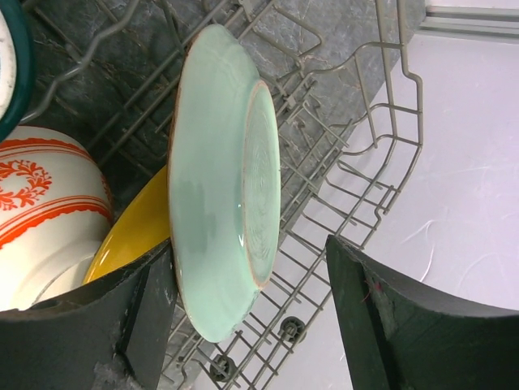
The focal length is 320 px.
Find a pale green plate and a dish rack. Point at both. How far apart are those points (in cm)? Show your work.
Pale green plate: pixel (224, 184), depth ≈ 13.0 cm
Dish rack: pixel (110, 54), depth ≈ 19.6 cm
Gap across the image ≈ 11.4 cm
Depth gap = 19.6 - 13.0 = 6.6 cm
Distance = √(gap across the image² + depth gap²) = √(11.4² + 6.6²) = 13.2 cm
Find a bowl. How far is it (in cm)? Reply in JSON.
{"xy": [54, 192], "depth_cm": 14.0}
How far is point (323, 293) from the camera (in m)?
0.422
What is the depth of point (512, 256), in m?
0.358
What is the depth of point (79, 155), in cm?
16.5
